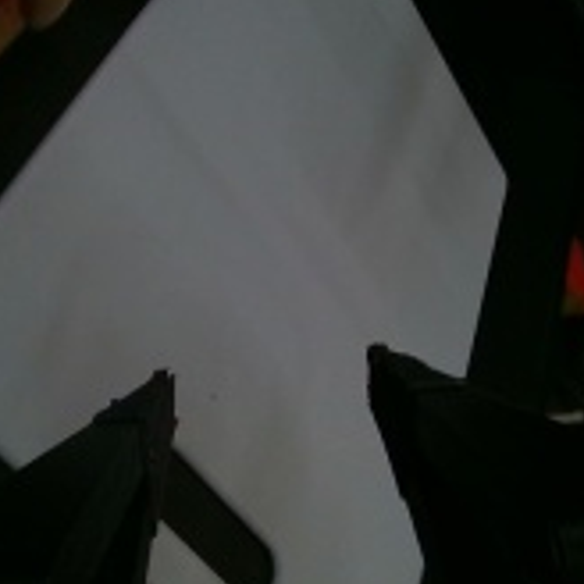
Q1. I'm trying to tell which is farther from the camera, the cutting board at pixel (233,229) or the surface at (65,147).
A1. the cutting board at pixel (233,229)

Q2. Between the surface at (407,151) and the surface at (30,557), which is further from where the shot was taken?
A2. the surface at (407,151)

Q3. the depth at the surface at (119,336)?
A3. about 9.0 inches

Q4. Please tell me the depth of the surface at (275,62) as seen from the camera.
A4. about 12.6 inches

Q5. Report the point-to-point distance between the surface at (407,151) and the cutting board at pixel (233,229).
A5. about 6.7 inches

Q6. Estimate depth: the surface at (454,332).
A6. about 15.9 inches

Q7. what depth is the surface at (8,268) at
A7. about 8.0 inches

